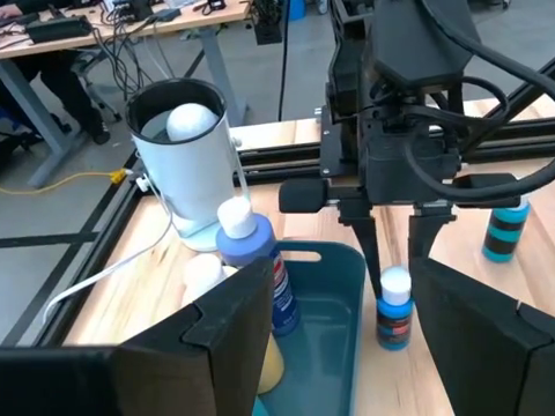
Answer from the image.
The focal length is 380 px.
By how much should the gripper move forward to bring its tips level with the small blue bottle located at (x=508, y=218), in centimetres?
26.0 cm
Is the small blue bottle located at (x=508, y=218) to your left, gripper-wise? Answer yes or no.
no
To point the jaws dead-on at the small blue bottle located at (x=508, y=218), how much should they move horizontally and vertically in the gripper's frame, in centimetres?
19.0 cm to the right, then 8.2 cm down
